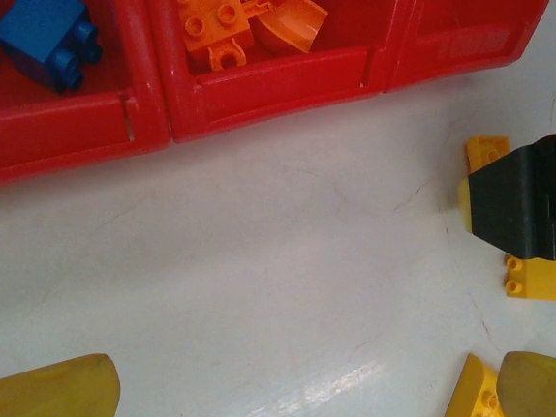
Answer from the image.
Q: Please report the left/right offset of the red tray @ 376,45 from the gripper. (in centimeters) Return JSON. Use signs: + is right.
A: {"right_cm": 3.5}
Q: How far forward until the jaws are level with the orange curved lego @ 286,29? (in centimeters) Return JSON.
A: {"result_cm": 16.2}
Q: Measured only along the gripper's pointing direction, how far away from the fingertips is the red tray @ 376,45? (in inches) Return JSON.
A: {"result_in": 5.6}
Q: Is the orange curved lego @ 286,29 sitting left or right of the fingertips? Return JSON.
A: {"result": "left"}
